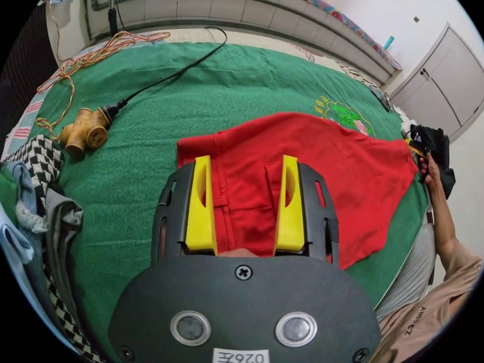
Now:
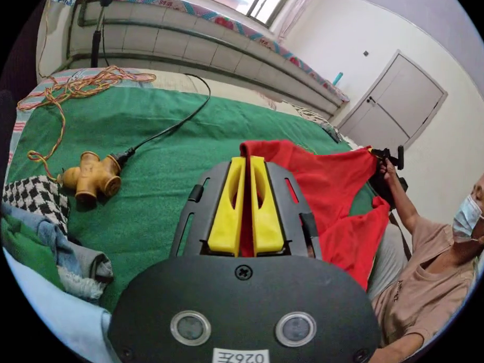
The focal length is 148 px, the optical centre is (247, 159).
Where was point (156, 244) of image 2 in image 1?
[122, 198]
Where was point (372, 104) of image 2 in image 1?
[426, 77]
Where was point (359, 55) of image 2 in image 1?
[409, 21]
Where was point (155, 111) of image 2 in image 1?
[157, 61]
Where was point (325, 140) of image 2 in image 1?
[374, 104]
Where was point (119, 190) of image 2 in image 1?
[105, 142]
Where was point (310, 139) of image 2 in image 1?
[355, 99]
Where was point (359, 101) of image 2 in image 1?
[412, 72]
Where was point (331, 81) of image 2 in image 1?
[382, 45]
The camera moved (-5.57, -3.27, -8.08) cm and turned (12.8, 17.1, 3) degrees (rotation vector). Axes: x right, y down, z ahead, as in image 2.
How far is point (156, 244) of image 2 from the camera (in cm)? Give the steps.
Match in image 1: (122, 198)
Lens distortion: too large to triangulate
Estimated depth ≈ 15.1 cm
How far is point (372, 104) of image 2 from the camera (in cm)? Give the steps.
Match in image 1: (426, 77)
Lens distortion: too large to triangulate
Estimated depth ≈ 180.5 cm
